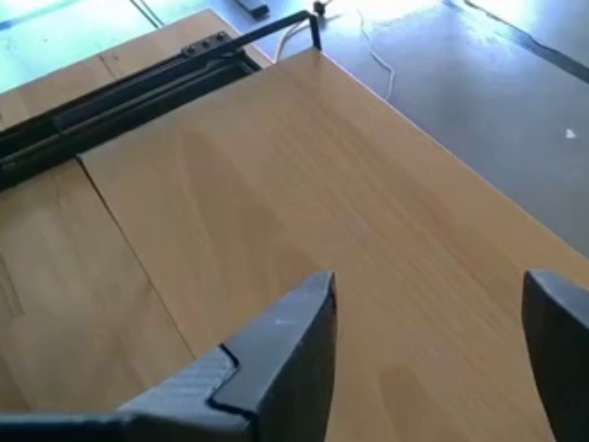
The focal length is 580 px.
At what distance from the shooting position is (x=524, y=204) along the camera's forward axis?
1555 millimetres

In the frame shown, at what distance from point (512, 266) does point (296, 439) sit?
26.2 centimetres

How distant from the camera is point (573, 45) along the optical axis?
1984 millimetres

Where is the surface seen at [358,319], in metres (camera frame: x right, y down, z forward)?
(0.035, 0.052, 0.305)

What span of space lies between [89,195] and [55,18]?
2.435m

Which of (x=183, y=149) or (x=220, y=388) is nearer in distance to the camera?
(x=220, y=388)

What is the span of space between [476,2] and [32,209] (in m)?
2.131

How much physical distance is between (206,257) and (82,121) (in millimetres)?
412

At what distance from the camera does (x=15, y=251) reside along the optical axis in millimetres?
588

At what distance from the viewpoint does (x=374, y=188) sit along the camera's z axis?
0.363 m

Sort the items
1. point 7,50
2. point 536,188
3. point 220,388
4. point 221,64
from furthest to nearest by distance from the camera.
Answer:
point 7,50 > point 536,188 > point 221,64 > point 220,388

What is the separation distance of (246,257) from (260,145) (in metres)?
0.097

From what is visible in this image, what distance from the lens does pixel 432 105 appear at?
1.908 metres

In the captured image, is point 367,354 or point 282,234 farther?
point 282,234

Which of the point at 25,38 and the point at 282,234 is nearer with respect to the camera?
the point at 282,234

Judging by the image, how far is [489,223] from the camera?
1.078 ft

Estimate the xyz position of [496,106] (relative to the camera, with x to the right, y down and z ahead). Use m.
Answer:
(0.681, -0.385, 1.842)

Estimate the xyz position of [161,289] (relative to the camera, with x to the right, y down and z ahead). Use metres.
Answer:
(-0.072, 0.038, 0.338)

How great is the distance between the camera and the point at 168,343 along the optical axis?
49.1 cm

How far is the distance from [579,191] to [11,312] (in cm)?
146.6

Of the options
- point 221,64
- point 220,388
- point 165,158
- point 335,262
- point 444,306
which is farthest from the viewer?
point 221,64

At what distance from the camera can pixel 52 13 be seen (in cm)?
276.6

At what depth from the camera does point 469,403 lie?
26.4cm
